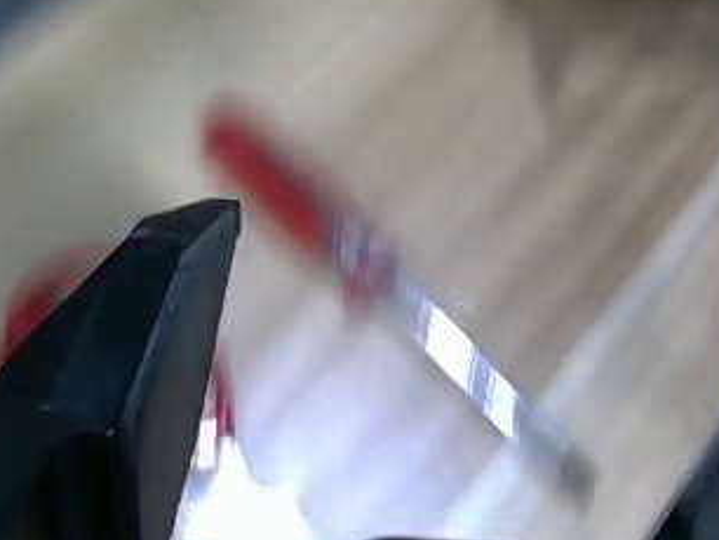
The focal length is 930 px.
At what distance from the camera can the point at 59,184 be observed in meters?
0.342

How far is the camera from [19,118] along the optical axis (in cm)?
35.4

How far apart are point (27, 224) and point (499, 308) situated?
6.62 inches

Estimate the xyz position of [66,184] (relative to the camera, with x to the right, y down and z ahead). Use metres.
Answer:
(-0.105, -0.031, 0.342)

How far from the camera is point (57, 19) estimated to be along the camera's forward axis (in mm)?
361

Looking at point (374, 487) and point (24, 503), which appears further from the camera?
point (374, 487)

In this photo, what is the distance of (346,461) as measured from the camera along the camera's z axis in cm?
29.5

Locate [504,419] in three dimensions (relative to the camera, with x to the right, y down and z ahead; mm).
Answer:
(46, 48, 297)

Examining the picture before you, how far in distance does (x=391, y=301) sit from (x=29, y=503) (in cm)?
24.2

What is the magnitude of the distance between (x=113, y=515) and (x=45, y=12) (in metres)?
0.307

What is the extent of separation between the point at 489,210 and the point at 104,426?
0.258 m

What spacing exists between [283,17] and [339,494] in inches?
7.48

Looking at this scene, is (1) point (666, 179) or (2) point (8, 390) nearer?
(2) point (8, 390)

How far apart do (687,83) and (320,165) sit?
0.480 ft

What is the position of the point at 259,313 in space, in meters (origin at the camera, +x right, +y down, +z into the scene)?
(-0.033, 0.014, 0.317)

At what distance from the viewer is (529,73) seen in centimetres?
35.4

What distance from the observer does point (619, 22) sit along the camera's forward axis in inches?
14.24

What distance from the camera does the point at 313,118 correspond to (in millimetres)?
349

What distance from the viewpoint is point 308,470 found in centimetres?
29.4

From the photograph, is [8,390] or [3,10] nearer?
[8,390]

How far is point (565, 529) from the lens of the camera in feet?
0.927
